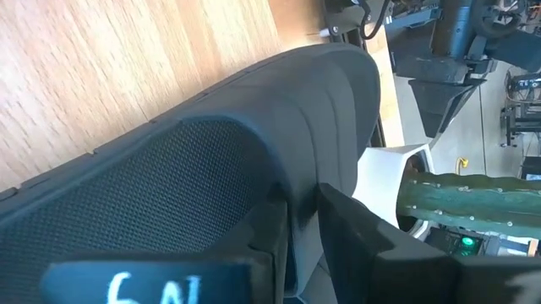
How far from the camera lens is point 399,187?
360 mm

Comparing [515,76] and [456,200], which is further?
[515,76]

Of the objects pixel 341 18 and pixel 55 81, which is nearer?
pixel 55 81

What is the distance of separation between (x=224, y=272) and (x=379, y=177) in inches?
13.77

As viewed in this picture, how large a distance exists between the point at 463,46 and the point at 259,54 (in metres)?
0.25

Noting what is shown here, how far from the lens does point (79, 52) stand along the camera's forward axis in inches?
4.50

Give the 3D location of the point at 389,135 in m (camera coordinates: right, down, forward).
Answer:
(0.262, -0.035, 0.600)

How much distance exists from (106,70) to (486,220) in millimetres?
370

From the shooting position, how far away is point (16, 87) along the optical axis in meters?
0.10

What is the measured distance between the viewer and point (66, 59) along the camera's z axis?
0.367ft

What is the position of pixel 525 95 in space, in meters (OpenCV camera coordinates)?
(4.334, -0.944, 4.618)

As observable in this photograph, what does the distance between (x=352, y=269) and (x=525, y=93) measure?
250.18 inches

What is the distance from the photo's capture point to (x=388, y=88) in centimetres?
58.7

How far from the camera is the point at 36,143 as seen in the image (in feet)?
0.35

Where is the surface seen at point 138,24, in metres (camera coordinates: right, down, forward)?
(-0.062, -0.059, 0.128)

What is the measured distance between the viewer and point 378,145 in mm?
568

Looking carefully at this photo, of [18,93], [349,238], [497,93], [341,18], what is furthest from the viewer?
[497,93]

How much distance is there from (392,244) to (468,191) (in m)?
0.32

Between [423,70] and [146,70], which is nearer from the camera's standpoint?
[146,70]

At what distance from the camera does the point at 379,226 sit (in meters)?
0.07

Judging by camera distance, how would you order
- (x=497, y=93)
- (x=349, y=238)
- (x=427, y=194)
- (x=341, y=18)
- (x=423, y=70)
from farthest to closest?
(x=497, y=93), (x=341, y=18), (x=427, y=194), (x=423, y=70), (x=349, y=238)

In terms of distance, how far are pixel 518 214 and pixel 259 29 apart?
311mm

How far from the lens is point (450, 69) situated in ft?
0.84
